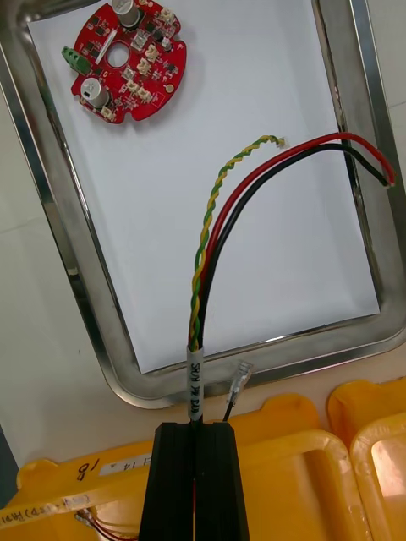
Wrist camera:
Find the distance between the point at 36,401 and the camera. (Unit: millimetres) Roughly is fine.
Close to 316 mm.
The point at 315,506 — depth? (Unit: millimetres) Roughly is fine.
I'd say 317 mm.
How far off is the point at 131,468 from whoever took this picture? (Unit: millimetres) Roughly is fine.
Estimated at 266 mm.
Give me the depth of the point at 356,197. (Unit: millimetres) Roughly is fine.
Around 267 mm.
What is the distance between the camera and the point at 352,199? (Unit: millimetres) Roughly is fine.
I'd estimate 267 mm.
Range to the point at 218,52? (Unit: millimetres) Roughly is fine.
Depth: 252 mm.
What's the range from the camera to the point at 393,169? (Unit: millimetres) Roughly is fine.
Its depth is about 234 mm.
